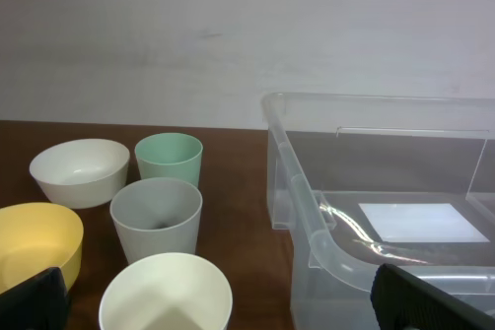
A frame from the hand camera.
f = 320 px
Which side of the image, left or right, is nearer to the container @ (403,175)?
right
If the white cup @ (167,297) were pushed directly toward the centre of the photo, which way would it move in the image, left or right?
right
